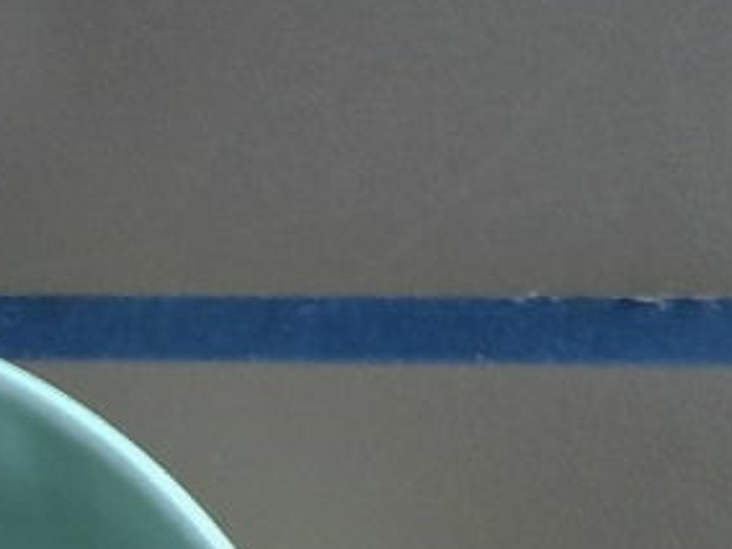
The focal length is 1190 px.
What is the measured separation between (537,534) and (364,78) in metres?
0.072

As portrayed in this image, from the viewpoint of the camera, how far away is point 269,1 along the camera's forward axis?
0.182m

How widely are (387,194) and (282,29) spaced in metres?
0.030

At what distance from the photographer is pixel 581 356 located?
0.178 metres

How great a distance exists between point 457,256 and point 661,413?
37 mm

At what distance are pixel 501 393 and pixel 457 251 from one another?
0.022 meters

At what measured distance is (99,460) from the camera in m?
0.139

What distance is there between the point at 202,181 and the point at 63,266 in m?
0.025

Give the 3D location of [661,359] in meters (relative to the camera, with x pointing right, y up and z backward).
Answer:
(0.043, -0.012, -0.178)

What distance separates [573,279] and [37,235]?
3.20 inches

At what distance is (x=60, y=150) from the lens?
0.593 feet

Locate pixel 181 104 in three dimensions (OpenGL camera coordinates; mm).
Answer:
(-28, 26, -181)

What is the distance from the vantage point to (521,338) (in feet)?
0.585

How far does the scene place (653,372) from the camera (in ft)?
0.583

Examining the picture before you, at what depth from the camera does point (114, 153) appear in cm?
18.1

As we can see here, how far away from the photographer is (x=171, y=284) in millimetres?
180

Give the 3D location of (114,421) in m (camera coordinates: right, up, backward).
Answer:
(-0.038, -0.022, -0.179)

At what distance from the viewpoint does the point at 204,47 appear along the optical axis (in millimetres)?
181
